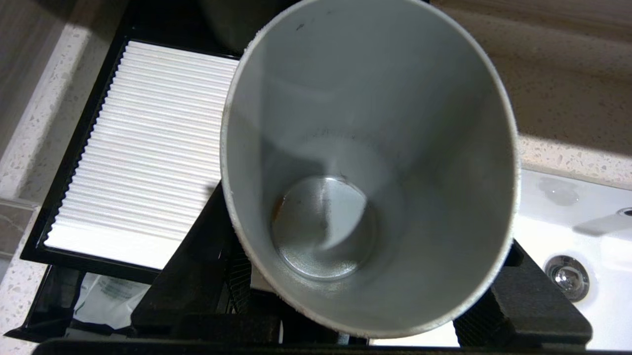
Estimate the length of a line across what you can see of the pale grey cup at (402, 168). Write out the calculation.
True size ≈ 6.9 cm
Opposite edges: (221, 168), (517, 168)
Size in the image = 517 - 221 = 296 px
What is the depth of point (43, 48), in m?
0.23
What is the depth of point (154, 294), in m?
0.07
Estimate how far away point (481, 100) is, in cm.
8.5
